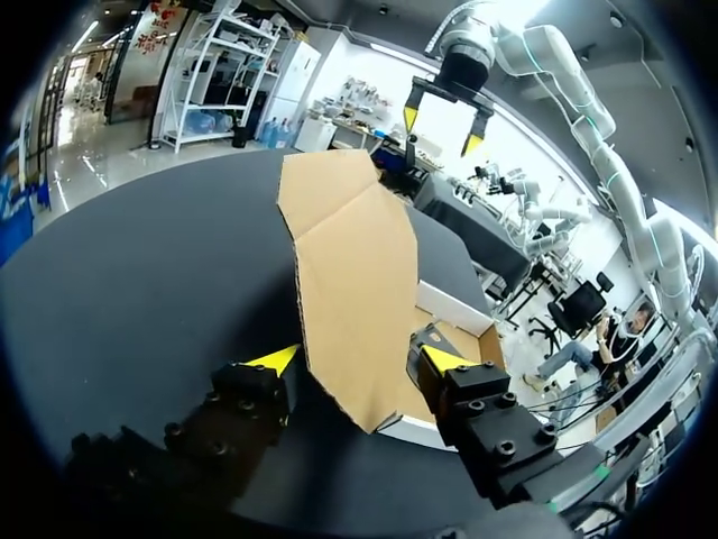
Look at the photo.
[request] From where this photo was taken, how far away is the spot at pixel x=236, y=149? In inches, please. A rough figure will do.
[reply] 105
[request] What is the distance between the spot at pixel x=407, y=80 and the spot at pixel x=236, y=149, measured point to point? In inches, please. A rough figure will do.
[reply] 140
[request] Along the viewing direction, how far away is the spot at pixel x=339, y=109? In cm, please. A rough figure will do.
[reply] 391
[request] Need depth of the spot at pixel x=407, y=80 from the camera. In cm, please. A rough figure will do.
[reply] 367
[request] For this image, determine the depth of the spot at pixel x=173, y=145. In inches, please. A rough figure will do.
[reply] 76
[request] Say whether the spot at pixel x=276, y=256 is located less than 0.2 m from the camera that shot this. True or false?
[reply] False
